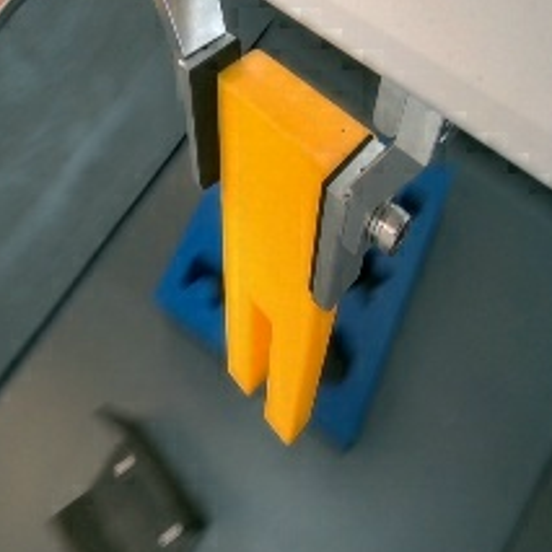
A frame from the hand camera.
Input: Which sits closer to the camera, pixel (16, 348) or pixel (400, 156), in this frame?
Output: pixel (400, 156)
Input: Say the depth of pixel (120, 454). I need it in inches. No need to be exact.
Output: ~17 in
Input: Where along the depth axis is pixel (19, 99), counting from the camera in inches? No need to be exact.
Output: ~18 in
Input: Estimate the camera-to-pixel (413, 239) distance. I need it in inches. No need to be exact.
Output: ~16 in
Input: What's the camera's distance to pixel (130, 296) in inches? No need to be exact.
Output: ~19 in
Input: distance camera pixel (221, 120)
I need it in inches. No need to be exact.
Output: ~6 in
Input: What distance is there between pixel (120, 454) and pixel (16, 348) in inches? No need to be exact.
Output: ~7 in
